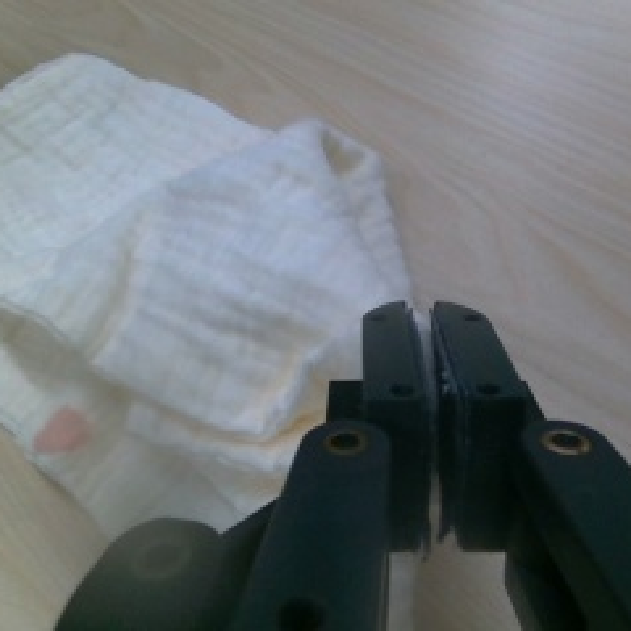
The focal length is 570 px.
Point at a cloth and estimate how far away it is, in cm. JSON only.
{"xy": [156, 272], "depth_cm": 17.2}
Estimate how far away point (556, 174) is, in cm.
19.6
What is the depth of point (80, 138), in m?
0.233
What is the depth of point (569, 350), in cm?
15.8
